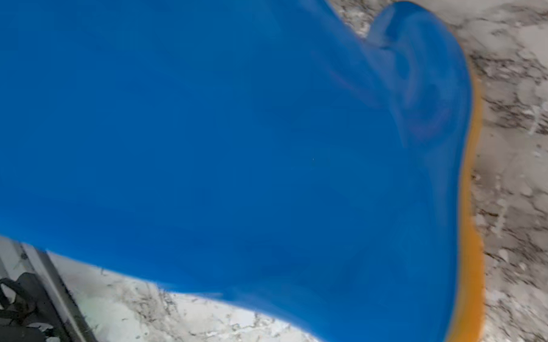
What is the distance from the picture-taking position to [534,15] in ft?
1.014

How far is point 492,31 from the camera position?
323mm

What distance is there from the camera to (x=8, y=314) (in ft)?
1.504

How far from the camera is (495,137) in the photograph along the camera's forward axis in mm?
291

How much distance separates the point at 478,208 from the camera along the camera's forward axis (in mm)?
279

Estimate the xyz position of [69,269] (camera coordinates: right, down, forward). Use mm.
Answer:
(-211, 99, 484)

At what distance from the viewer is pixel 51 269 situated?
49.8cm

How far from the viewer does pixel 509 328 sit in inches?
9.55

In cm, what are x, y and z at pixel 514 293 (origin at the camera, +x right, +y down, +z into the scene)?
(16.1, 7.7, 24.8)

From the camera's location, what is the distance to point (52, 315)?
0.460 m

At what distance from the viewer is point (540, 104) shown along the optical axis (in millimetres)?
281

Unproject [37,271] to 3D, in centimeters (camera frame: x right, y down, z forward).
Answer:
(-25.1, 10.4, 50.3)
